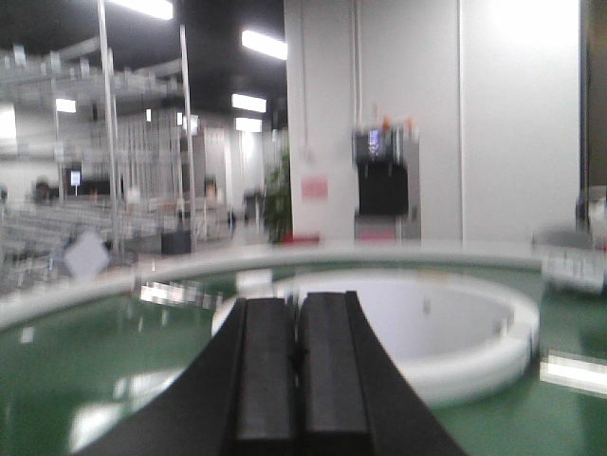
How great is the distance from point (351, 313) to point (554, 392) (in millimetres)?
630

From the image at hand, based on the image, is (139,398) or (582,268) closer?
(139,398)

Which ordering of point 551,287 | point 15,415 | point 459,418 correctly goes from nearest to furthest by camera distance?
point 459,418 < point 15,415 < point 551,287

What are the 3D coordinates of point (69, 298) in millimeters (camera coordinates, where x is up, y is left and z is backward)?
(-227, 548, -1160)

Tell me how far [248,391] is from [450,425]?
0.546 meters

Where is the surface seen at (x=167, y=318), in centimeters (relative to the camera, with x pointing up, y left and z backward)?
(-23.8, 26.5, -99.7)

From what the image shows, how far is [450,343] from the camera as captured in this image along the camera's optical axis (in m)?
1.073

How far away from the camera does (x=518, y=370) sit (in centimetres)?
66.2

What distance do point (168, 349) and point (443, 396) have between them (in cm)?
46.1

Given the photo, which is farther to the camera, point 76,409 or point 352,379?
point 76,409

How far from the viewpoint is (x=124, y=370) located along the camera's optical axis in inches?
28.84

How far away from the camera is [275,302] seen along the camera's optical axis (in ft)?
0.375

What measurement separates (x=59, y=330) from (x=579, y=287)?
1.148m

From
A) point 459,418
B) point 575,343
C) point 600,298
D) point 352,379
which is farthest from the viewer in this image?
point 600,298

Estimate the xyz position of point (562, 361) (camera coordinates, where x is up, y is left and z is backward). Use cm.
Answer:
(-23.1, -40.4, -70.3)

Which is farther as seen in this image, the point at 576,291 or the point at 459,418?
the point at 576,291

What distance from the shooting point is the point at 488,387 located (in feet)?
2.060

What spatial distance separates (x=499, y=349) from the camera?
2.177 feet

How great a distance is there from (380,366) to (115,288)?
1.296m

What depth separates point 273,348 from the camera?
0.098 m

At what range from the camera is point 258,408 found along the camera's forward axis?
8.4 centimetres

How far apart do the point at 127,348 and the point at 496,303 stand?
0.716 meters

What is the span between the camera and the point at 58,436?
0.549 metres
